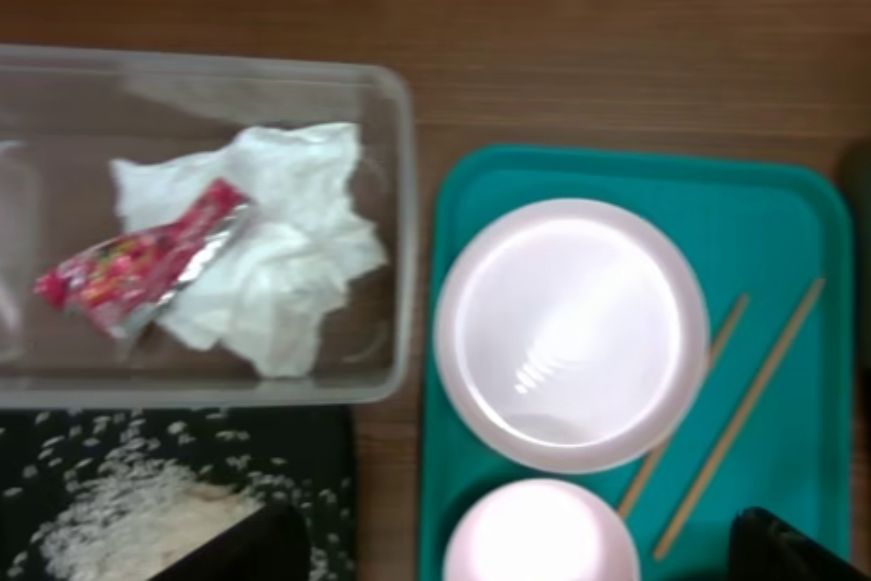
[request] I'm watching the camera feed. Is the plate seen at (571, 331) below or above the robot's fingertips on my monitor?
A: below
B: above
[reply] B
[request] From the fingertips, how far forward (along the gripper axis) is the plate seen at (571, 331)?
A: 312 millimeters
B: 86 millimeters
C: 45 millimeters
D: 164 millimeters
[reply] A
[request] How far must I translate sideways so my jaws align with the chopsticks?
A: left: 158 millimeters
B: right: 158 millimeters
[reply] B
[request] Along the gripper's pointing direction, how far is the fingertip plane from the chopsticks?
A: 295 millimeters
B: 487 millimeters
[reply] A
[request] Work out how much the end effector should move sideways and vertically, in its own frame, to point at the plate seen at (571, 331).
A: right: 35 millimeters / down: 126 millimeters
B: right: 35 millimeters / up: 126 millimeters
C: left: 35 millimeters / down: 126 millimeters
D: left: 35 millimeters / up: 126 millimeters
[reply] A
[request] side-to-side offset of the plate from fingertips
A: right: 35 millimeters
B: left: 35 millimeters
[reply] A
